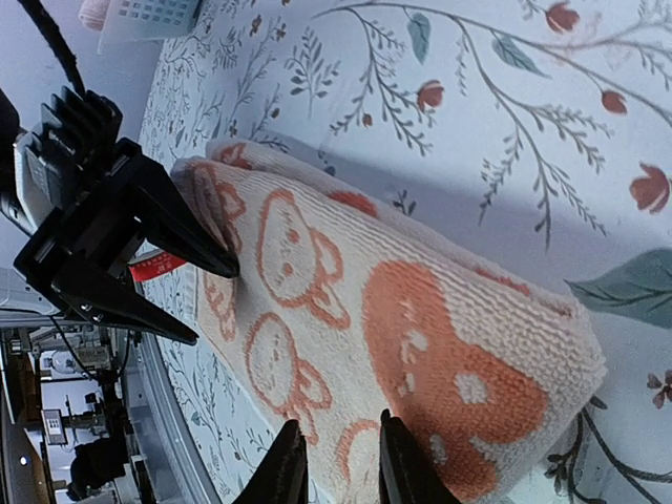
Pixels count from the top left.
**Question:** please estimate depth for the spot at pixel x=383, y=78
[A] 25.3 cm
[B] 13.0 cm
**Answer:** B

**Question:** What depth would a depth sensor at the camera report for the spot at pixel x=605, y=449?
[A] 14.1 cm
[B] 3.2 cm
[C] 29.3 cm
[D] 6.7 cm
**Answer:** D

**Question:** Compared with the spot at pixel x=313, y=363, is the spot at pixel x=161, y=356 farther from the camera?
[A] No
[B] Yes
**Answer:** B

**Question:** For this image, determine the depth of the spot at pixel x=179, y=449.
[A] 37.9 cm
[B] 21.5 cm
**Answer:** A

